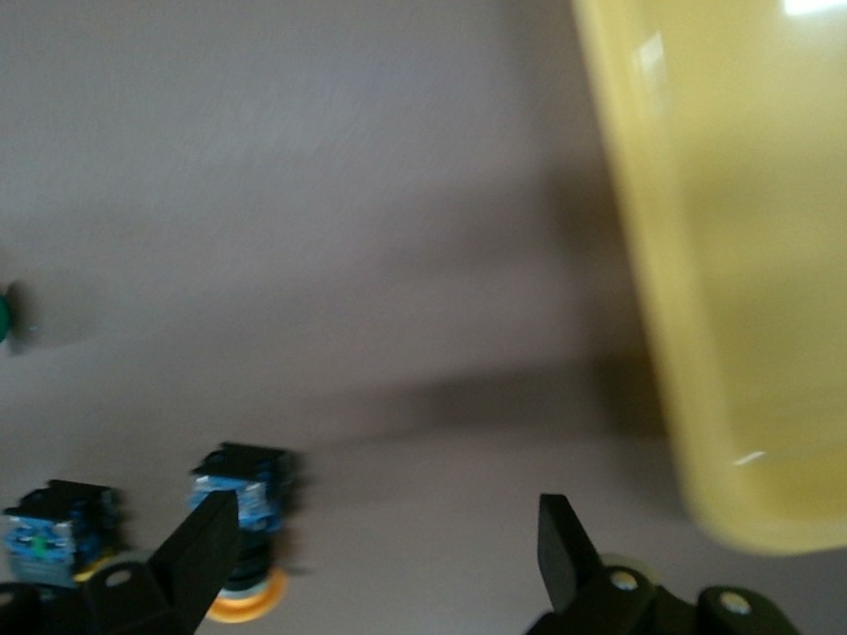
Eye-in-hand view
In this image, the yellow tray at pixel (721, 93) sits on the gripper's right.
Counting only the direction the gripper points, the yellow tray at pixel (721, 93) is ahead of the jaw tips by 1.2 inches.
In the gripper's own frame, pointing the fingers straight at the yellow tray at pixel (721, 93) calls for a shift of 4.5 inches to the right and 5.4 inches up.
